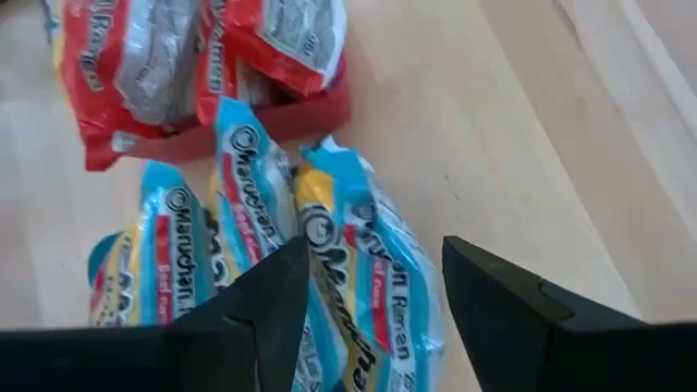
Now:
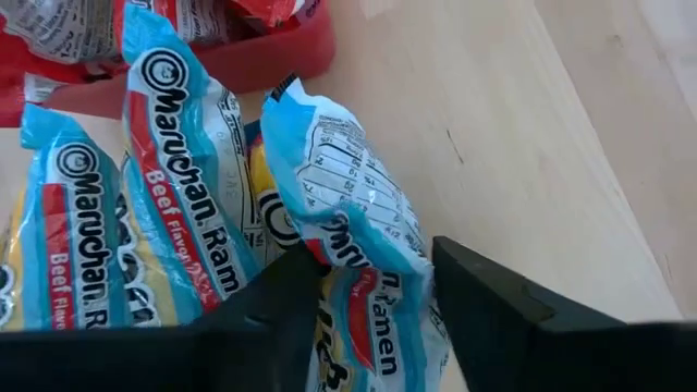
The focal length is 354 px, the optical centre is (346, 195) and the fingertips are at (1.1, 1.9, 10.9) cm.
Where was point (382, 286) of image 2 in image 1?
[393, 287]
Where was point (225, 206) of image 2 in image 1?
[282, 229]
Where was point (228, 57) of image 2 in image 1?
[271, 117]
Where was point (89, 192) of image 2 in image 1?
[184, 221]
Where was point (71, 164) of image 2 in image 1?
[175, 202]
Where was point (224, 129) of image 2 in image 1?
[279, 175]
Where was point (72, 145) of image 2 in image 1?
[176, 188]
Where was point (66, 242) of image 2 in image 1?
[169, 257]
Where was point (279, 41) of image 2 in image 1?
[311, 106]
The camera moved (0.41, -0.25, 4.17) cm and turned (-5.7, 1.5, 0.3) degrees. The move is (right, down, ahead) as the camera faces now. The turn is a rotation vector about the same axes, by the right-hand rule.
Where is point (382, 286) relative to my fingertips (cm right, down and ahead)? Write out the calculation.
In image 1: (393, 287)
Lens distortion: small
Corrected for the turn = (393, 287) rotated by (5.7, -1.5, -0.3) degrees = (383, 250)
Parallax in y = 250 − 286 = -36 px
Pixels from centre = 250 − 195 = 55 px
Depth = (focal length × move down − pixels from centre × move ahead) / parallax = (354 × (-0.25) − 55 × 4.17) / (-36) = (-88.5 − 229.35) / (-36) = -317.85 / (-36) = 8.8 cm
Right of the camera = (x − centre x) × depth / focal length = (382 − 346) × 8.8 / 354 = 0.9 cm
Down from the camera = (y − centre y) × depth / focal length = (286 − 195) × 8.8 / 354 = 2.3 cm
From the fingertips = (right, down, depth) − fingertips = (0.9, 2.3, 8.8) − (1.1, 1.9, 10.9) = (-0.2, 0.4, -2.1) cm
Between the fingers? yes
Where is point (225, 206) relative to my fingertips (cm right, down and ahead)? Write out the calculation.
In image 1: (282, 229)
Lens distortion: small
Corrected for the turn = (282, 229) rotated by (5.7, -1.5, -0.3) degrees = (273, 194)
Parallax in x = 273 − 225 = 48 px
Pixels from centre = 273 − 346 = -73 px
Depth = (focal length × move right − pixels from centre × move ahead) / parallax = (354 × 0.41 − (-73) × 4.17) / 48 = (145.14 − (-304.41)) / 48 = 449.55 / 48 = 9.4 cm
Right of the camera = (x − centre x) × depth / focal length = (225 − 346) × 9.4 / 354 = -3.2 cm
Down from the camera = (y − centre y) × depth / focal length = (206 − 195) × 9.4 / 354 = 0.3 cm
From the fingertips = (right, down, depth) − fingertips = (-3.2, 0.3, 9.4) − (1.1, 1.9, 10.9) = (-4.3, -1.6, -1.5) cm
Between the fingers? no
